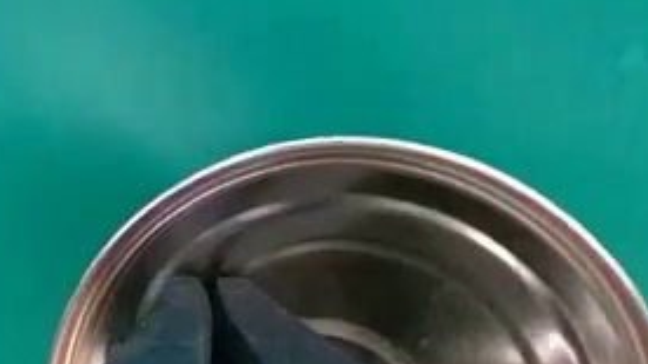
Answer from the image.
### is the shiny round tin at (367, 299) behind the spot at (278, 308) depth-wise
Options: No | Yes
Yes

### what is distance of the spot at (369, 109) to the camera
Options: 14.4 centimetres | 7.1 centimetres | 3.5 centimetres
14.4 centimetres

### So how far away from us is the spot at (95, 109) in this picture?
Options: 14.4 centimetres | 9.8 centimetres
14.4 centimetres

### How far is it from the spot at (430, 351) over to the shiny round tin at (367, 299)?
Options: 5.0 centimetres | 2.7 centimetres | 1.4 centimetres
1.4 centimetres

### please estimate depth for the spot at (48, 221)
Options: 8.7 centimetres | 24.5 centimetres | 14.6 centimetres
14.6 centimetres

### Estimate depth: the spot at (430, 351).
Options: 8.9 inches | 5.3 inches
5.3 inches

